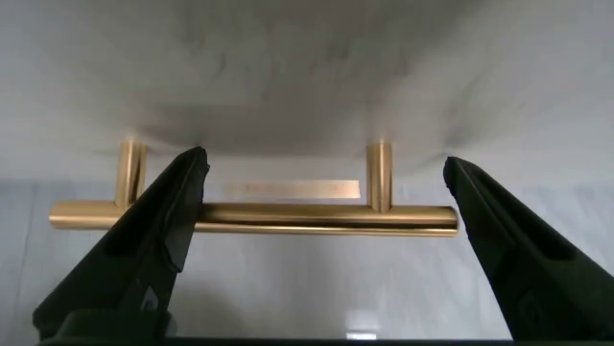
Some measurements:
Give me the depth of the surface at column 334, row 253.
Answer: 50.3 cm
What's the camera depth reading for the surface at column 35, row 279?
Answer: 51.2 cm
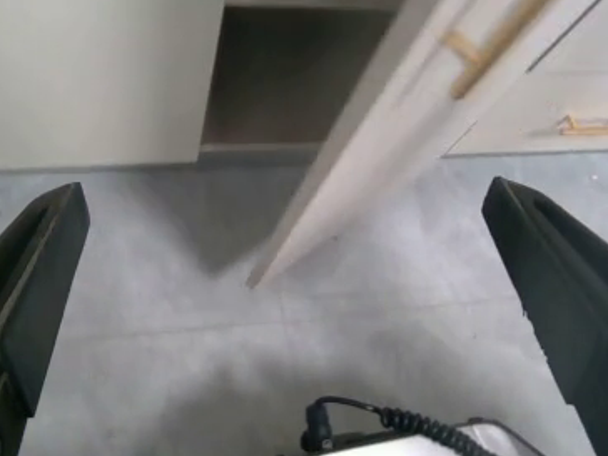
Give me the depth of the surface at column 164, row 288.
Answer: 79.3 cm
What's the camera depth reading for the surface at column 166, row 415?
Answer: 73.8 cm
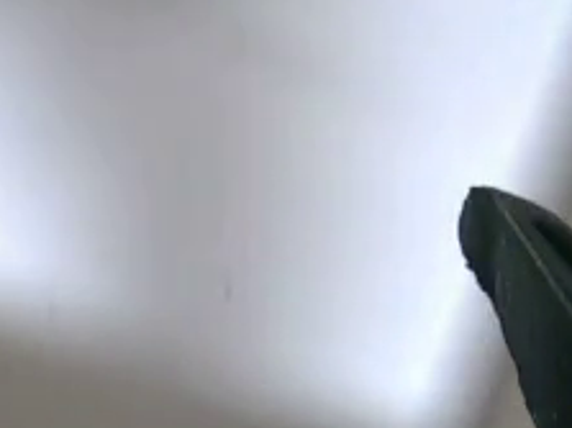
Give me the depth of the surface at column 162, row 303.
Answer: 32.2 cm
What's the camera depth reading for the surface at column 291, row 60?
Answer: 31.9 cm
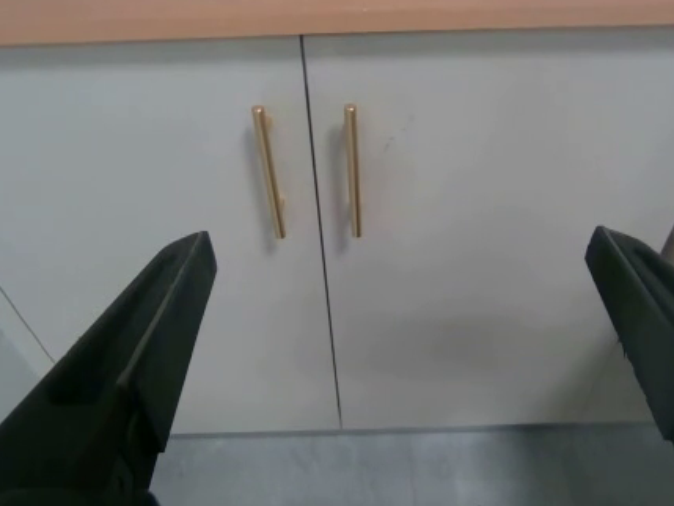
Give me the depth of the surface at column 569, row 148.
Answer: 47.7 cm
What's the camera depth reading for the surface at column 255, row 38?
Answer: 40.8 cm
